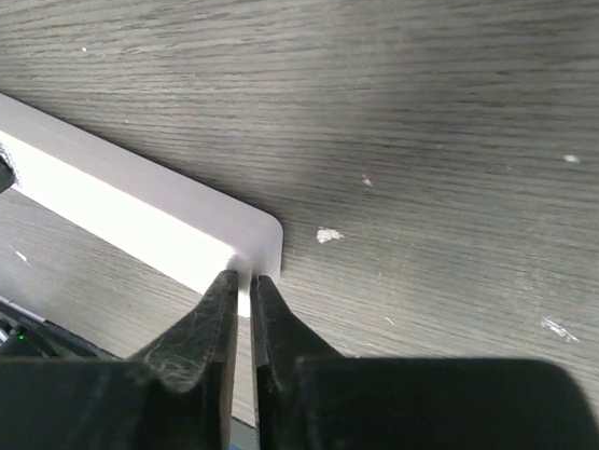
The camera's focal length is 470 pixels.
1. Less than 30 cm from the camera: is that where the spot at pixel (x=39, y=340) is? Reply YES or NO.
NO
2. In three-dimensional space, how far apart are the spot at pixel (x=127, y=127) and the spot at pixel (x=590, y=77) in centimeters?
13 cm
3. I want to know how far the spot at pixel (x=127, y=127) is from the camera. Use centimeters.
16 cm
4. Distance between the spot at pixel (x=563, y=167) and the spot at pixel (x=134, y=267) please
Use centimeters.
20 cm
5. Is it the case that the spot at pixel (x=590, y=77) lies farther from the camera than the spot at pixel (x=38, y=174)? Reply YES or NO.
NO
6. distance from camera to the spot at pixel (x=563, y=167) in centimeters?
10 cm
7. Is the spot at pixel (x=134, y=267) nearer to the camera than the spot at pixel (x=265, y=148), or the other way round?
the spot at pixel (x=265, y=148)
